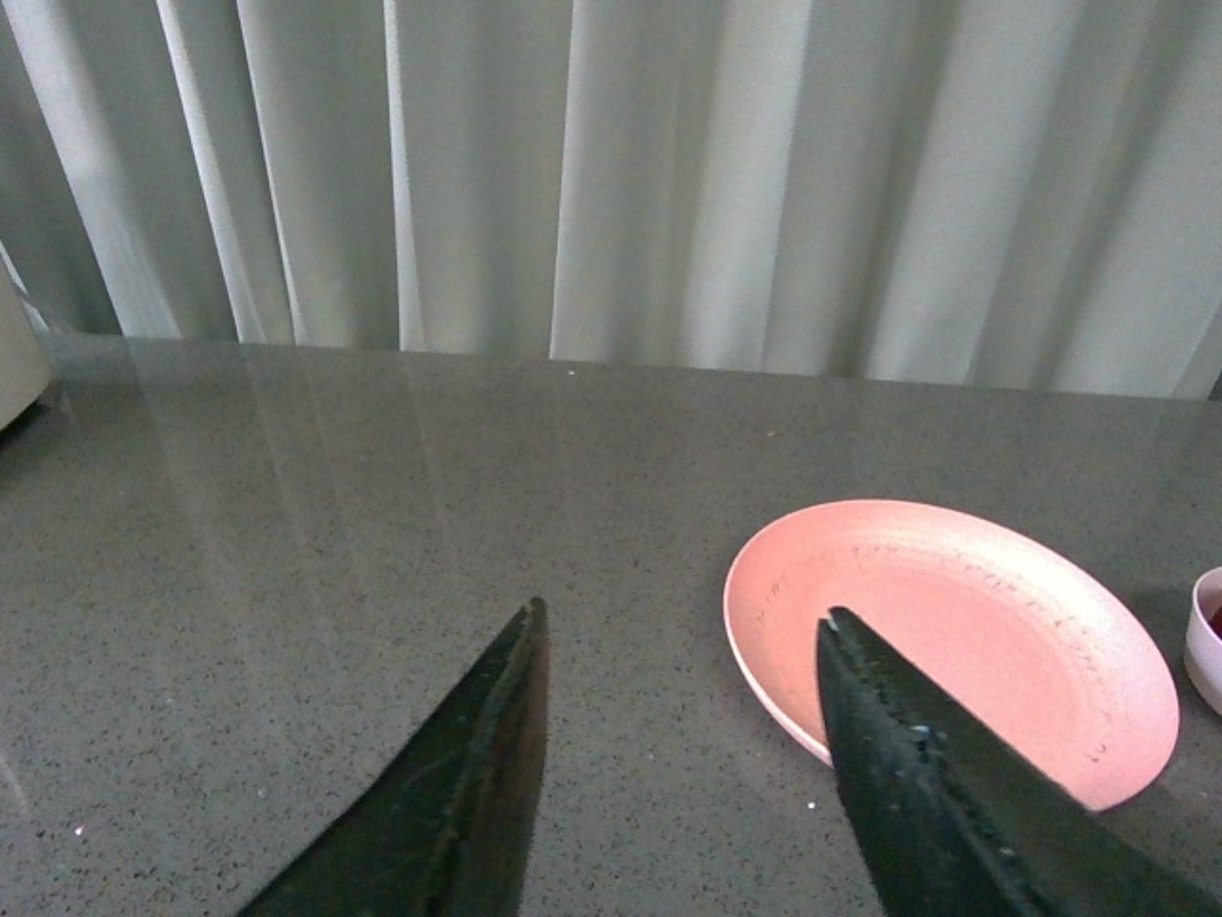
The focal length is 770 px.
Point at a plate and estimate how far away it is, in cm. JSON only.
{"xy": [990, 612], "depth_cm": 44.2}
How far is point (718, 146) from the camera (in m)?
0.627
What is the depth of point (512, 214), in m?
0.690
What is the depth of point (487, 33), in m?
0.602
